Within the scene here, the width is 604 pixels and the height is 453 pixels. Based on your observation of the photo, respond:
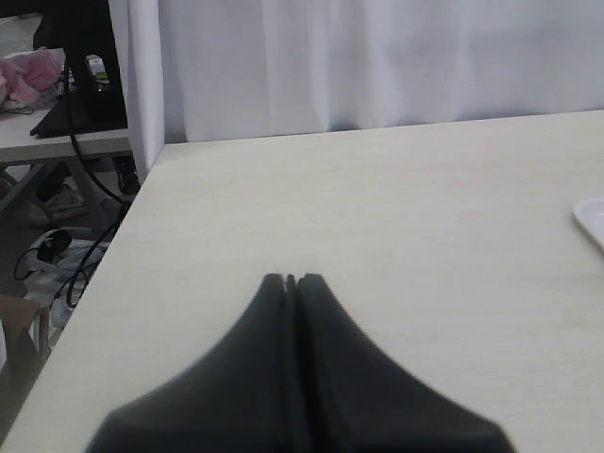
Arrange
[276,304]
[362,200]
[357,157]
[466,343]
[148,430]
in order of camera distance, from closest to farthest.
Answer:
[148,430], [276,304], [466,343], [362,200], [357,157]

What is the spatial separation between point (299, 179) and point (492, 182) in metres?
0.221

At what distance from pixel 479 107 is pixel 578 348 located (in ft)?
1.389

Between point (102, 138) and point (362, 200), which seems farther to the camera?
point (102, 138)

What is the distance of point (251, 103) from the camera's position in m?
0.662

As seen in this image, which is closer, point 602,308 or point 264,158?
point 602,308

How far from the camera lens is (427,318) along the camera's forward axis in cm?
35.9

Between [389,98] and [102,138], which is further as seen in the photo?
[102,138]

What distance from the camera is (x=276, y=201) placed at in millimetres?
535

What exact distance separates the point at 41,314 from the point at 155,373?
0.682 metres

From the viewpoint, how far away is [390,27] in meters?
0.607

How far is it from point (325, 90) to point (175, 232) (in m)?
0.297

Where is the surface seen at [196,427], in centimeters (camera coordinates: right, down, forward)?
(-1.2, 2.5, 5.2)

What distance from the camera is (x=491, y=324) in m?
0.347

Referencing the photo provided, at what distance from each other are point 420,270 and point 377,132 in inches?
11.93

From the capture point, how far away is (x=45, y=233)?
4.724 ft

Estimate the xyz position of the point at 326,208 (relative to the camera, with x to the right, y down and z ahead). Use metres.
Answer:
(0.029, 0.003, 0.513)

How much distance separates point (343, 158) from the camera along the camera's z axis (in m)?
0.611

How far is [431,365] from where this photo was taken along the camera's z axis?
32.1 cm

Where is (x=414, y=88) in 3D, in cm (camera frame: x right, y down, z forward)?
(15.9, -16.3, 64.9)

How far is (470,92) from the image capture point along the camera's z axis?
0.651 metres

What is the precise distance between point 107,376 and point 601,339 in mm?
354

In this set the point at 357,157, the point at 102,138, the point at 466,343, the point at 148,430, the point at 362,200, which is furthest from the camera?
the point at 102,138
